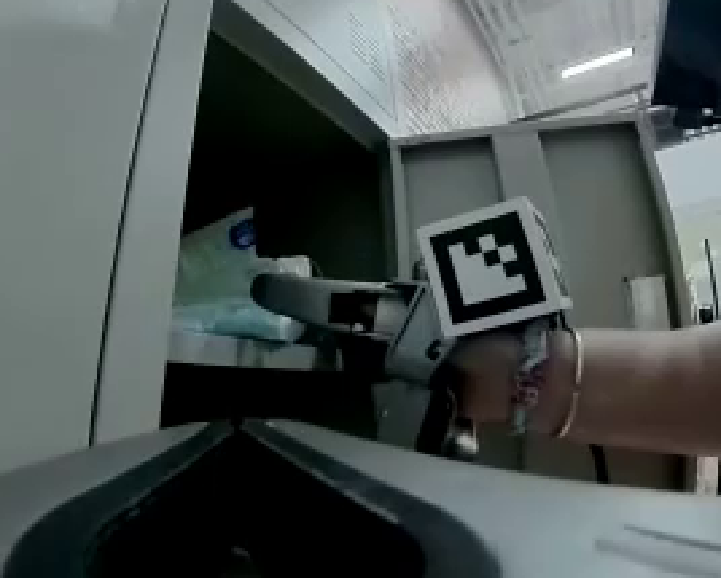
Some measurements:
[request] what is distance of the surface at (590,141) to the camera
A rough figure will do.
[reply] The surface at (590,141) sits about 386 millimeters away.
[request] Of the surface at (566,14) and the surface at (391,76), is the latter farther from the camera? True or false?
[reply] false
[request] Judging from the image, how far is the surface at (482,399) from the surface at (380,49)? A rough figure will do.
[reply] Best guess: 389 millimeters.
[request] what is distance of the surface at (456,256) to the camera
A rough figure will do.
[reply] The surface at (456,256) sits about 234 millimeters away.
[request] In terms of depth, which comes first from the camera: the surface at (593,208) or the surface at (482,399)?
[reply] Should be the surface at (482,399).
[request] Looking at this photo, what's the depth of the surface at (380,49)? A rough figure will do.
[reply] It's 436 millimeters away.
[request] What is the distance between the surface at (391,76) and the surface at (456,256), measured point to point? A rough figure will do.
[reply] 314 millimeters
